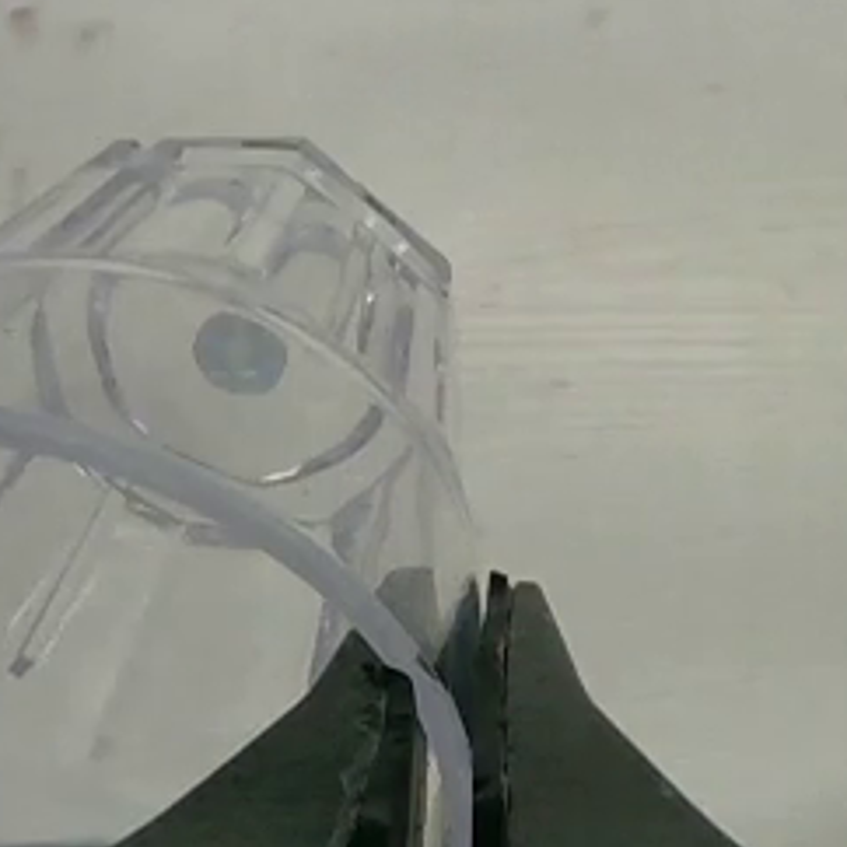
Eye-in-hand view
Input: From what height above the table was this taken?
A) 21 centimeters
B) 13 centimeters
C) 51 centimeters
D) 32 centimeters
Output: D)
